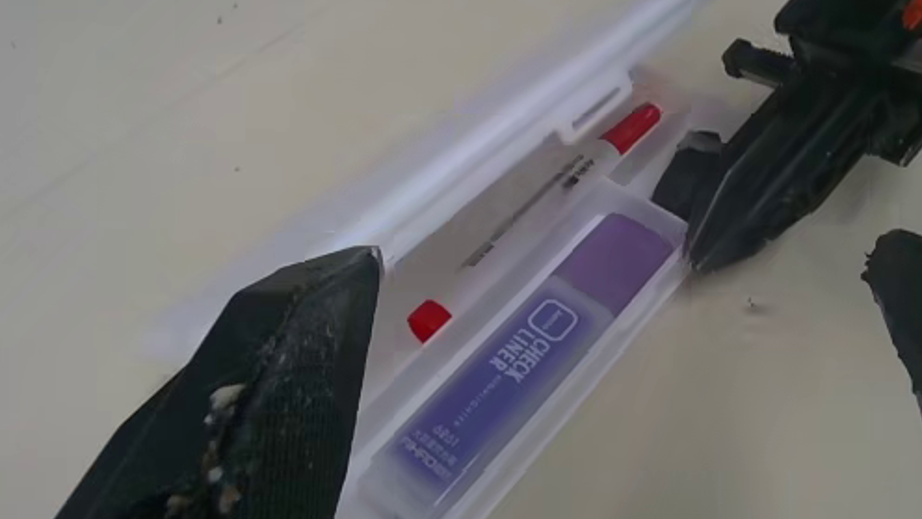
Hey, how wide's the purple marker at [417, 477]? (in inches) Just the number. 0.9
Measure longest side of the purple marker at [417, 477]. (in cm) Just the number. 11.7
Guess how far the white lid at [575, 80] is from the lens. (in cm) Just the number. 20.5
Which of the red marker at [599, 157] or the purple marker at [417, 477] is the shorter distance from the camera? purple marker
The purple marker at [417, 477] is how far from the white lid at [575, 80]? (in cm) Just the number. 11.3
